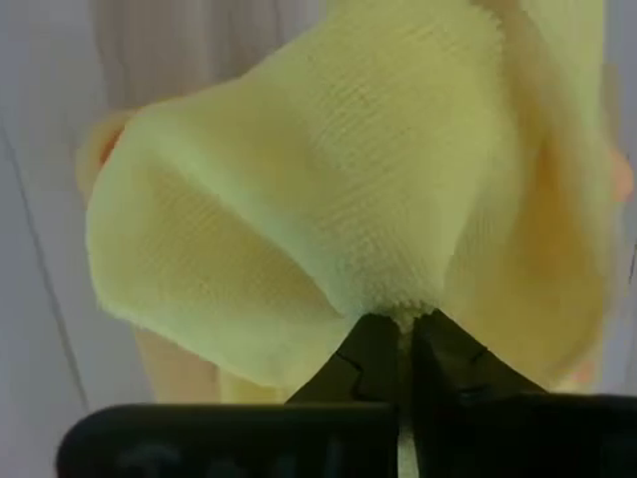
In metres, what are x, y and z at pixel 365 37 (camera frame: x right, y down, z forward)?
(0.010, -0.044, 0.094)

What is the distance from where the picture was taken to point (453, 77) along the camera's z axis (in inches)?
3.85

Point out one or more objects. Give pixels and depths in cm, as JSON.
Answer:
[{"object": "yellow towel", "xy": [361, 214], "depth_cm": 9.3}]

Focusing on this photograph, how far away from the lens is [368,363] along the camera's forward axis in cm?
7.0

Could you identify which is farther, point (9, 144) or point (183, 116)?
point (9, 144)

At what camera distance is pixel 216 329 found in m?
0.120

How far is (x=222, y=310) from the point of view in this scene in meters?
0.117

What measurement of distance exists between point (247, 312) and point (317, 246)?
0.103 feet

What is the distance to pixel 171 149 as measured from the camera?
4.48 inches

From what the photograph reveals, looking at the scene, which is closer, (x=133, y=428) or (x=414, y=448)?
(x=133, y=428)

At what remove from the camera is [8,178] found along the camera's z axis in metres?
0.198

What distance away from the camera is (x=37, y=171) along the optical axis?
19.8 centimetres

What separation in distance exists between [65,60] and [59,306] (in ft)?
0.373

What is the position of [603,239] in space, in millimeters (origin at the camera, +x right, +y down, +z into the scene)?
(82, 0, 117)

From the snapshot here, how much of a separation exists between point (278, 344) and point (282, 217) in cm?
3.7

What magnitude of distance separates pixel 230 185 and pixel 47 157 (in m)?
0.135

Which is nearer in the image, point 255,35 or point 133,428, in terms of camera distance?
point 133,428

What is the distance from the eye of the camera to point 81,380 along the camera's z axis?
0.231 meters
